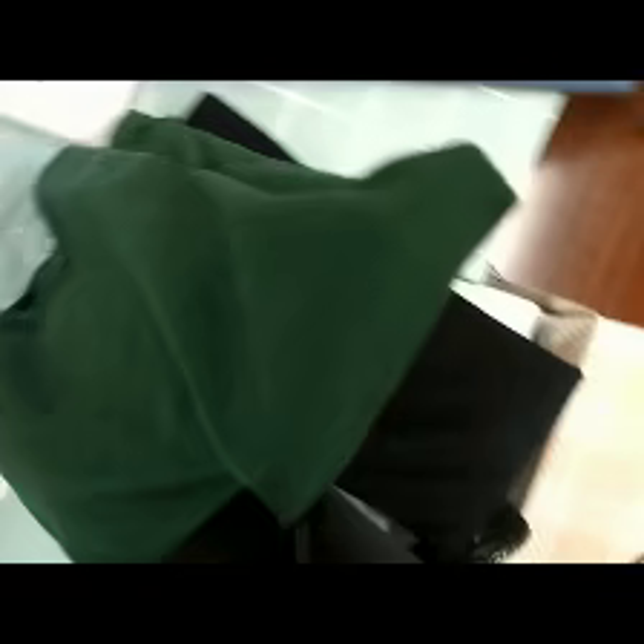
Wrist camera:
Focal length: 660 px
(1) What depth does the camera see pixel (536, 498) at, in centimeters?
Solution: Approximately 52.1 cm
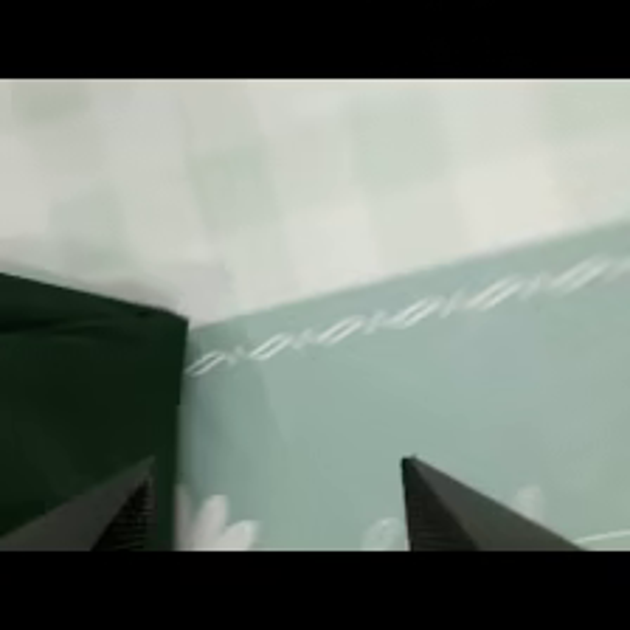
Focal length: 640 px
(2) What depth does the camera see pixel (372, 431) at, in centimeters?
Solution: Approximately 31.3 cm
